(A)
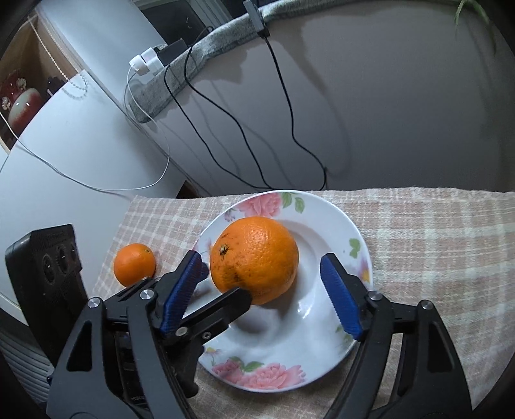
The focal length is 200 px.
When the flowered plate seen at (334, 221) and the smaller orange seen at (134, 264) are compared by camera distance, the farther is the smaller orange.
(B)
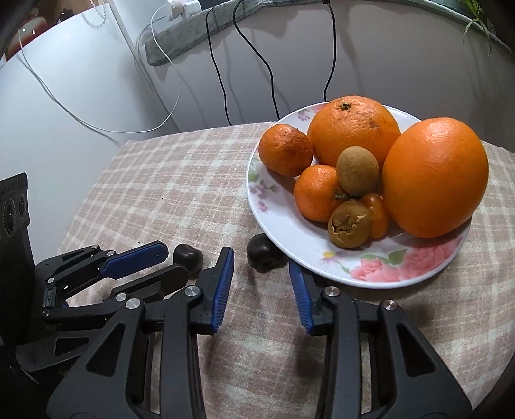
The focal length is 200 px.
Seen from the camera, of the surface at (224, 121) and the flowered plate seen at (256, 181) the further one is the surface at (224, 121).
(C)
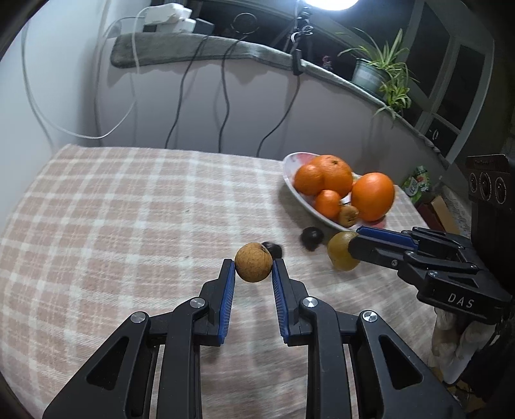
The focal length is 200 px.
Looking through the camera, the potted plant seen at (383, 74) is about 0.402 meters away.
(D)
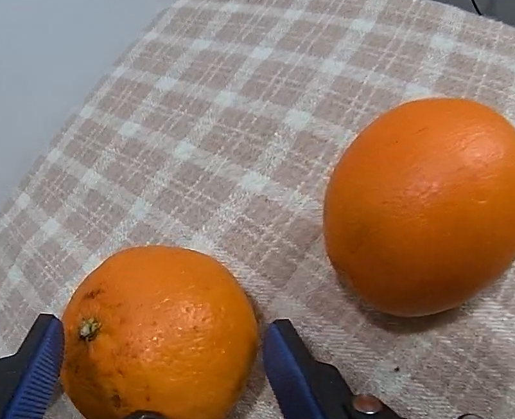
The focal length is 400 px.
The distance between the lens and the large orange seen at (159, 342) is 0.107 meters.
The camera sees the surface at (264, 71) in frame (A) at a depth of 0.267 meters.
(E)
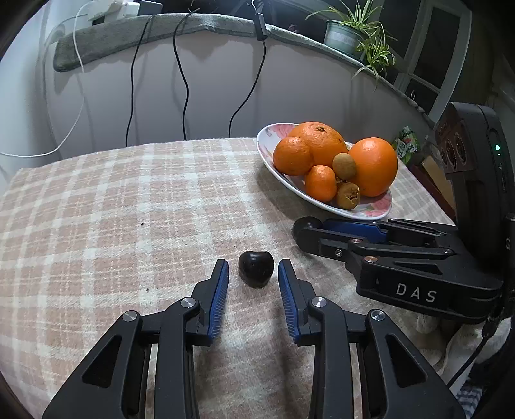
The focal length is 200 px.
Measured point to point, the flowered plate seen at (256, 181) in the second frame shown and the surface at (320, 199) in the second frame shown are 0.049 meters apart.
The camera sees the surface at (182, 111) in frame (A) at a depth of 0.389 meters.
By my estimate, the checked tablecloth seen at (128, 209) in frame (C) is 0.179 meters from the camera.
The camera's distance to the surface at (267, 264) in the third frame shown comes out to 0.119 meters.
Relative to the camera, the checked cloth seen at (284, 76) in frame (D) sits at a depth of 0.206 meters.
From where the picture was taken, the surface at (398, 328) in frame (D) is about 0.132 meters away.
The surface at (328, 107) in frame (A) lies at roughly 0.289 meters from the camera.
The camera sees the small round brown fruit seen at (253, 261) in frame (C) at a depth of 0.116 meters.
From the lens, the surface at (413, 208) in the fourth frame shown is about 0.095 meters away.
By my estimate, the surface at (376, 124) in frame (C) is 0.503 meters from the camera.
